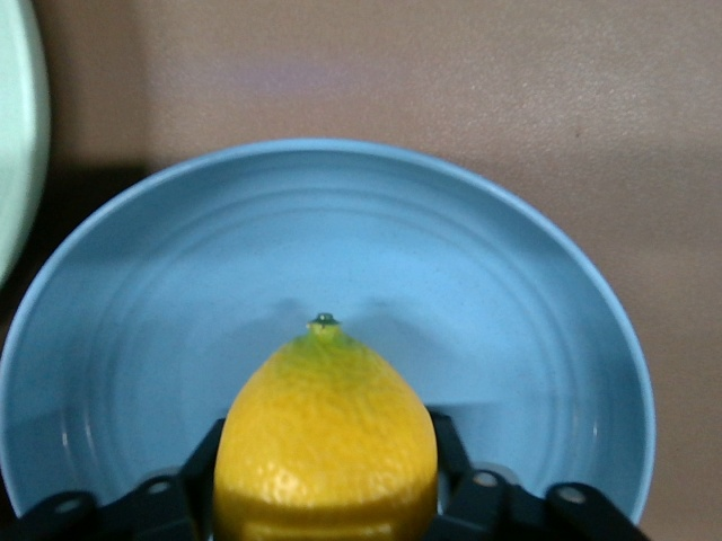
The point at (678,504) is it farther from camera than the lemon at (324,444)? Yes.
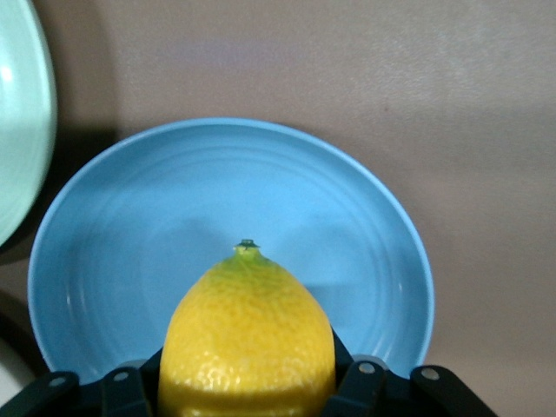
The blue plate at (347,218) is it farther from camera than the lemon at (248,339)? Yes.
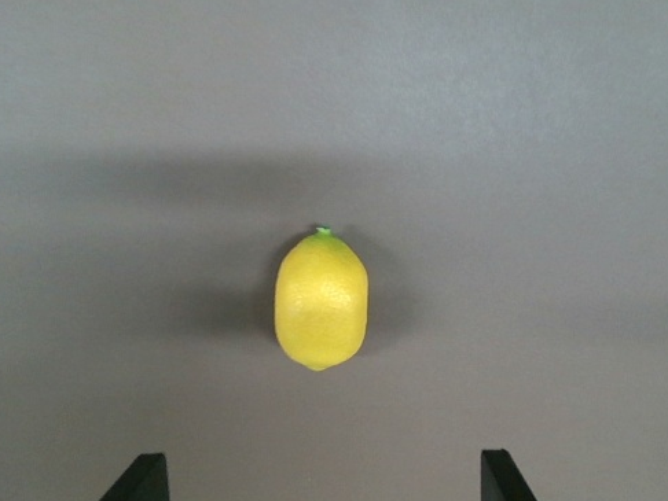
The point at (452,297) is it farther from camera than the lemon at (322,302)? Yes.
